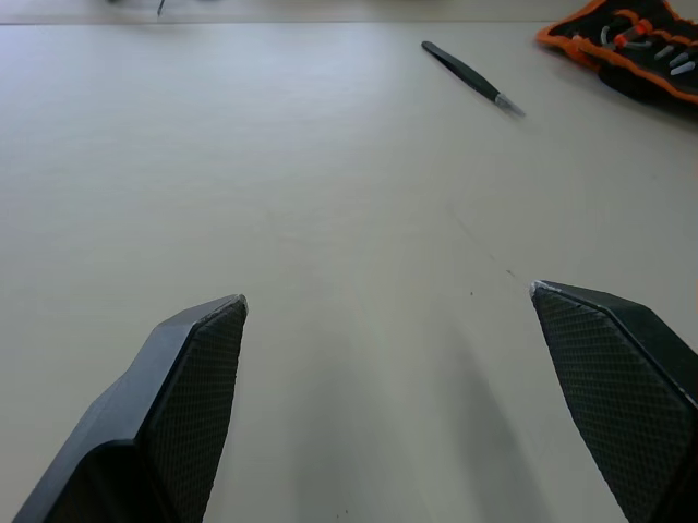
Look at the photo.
depth to the loose tweezers located at 469,80 (cm)	29.2
point 448,55 distance from lens (cm)	31.8
point 497,408 distance from viewpoint (cm)	13.8
point 638,380 or point 405,428 farther away	point 405,428
farther item, point 671,89 vs point 534,51	point 534,51
